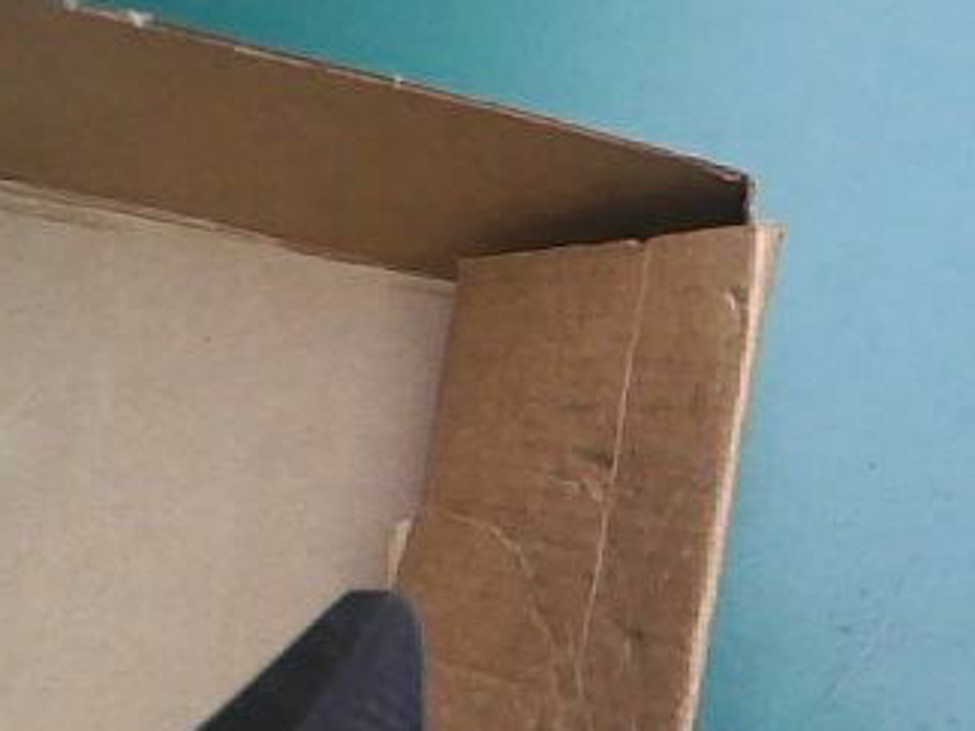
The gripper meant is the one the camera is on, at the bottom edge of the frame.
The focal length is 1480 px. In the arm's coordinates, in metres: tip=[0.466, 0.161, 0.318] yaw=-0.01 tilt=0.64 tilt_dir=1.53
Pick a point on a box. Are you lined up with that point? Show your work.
Box: pixel (167, 335)
Going straight down, the gripper lands at: (679, 714)
Offset right in the image ~ -0.113 m
Offset up in the image ~ 0.080 m
Image right, in the arm's axes = (cos(yaw), sin(yaw)) = (cos(-0.01), sin(-0.01)) = (1.000, -0.010)
Image up, in the arm's axes = (-sin(yaw), cos(yaw)) = (0.010, 1.000)
Move = offset right * image right + offset up * image up = -0.113 * (1.000, -0.010) + 0.080 * (0.010, 1.000) = (-0.112, 0.081) m
Target = tip + move = (0.466, 0.161) + (-0.112, 0.081) = (0.354, 0.242) m
Distance to move = sqrt((-0.112)**2 + 0.081**2) = 0.138 m
Lined up (within 0.02 m)? 0.138 >= 0.02, so no
